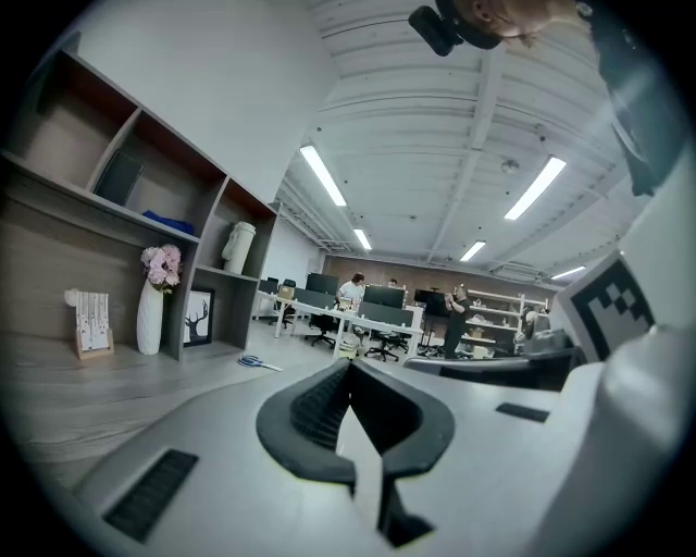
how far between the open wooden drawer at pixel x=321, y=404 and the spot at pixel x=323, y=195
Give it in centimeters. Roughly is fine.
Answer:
This image doesn't seem to have an open wooden drawer in it.
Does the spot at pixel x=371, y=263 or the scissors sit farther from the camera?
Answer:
The spot at pixel x=371, y=263 lies farther out.
